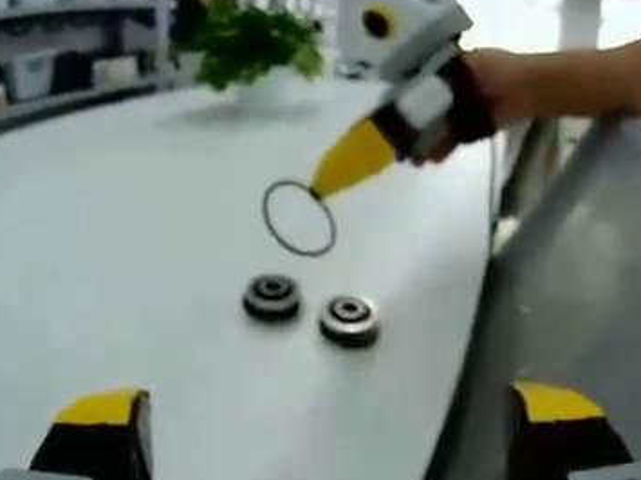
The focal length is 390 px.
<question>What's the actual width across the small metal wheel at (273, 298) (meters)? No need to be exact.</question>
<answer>0.04</answer>
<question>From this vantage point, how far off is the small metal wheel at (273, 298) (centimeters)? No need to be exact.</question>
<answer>27</answer>
